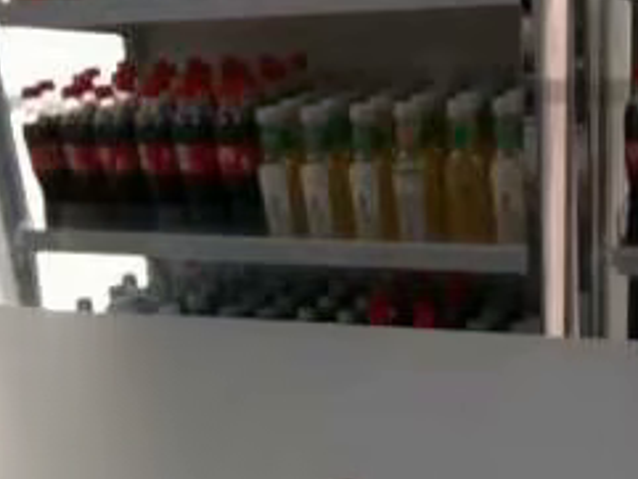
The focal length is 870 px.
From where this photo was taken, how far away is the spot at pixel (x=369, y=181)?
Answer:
49.3 inches
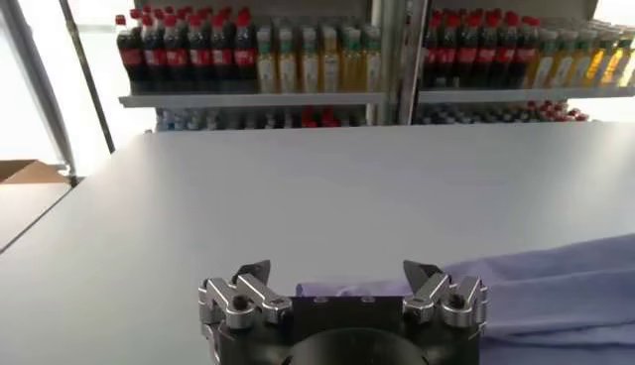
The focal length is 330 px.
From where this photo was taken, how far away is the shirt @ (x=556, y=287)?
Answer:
11.5 inches
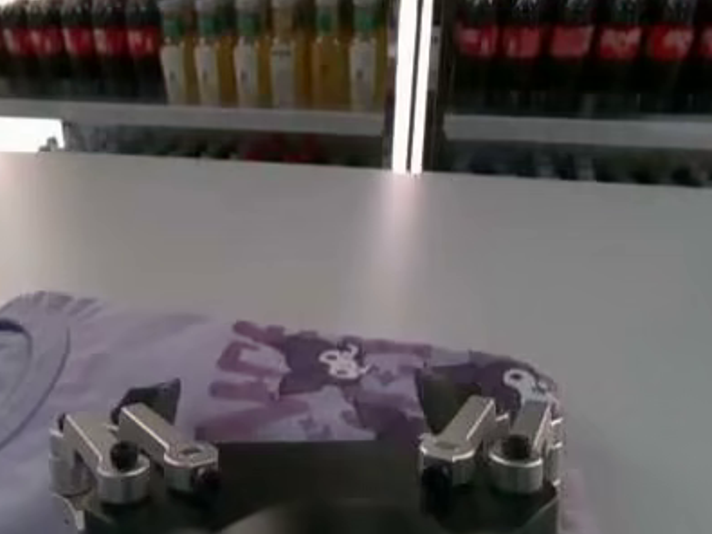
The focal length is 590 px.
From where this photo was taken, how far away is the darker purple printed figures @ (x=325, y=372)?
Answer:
11.4 inches
